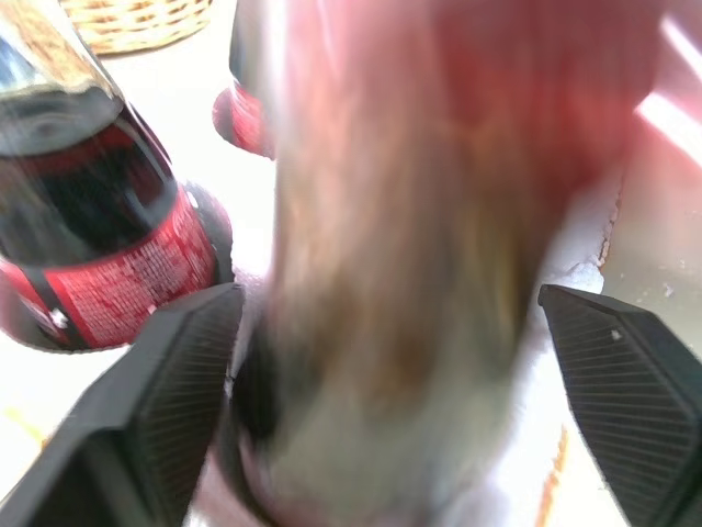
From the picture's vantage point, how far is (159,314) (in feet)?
0.250

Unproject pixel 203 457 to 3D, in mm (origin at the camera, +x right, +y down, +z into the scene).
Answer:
(-26, 34, 75)

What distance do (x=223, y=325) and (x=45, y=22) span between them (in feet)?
0.236

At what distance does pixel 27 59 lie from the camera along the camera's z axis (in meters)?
0.087

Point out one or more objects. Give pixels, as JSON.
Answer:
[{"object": "blurred bottle", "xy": [407, 253]}]

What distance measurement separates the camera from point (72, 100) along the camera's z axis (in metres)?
0.094

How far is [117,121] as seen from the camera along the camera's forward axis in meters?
0.102

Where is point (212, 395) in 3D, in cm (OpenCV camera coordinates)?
(-2.6, 2.4, 8.1)

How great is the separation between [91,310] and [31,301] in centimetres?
1.5

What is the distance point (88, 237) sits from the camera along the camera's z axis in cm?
10.1

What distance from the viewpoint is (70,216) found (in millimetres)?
97

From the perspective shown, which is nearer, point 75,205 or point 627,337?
point 627,337

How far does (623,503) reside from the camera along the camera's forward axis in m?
0.071

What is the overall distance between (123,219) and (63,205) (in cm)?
1.3

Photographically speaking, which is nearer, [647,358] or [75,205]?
[647,358]

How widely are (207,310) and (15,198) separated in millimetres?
52

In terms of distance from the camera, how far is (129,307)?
0.113 metres
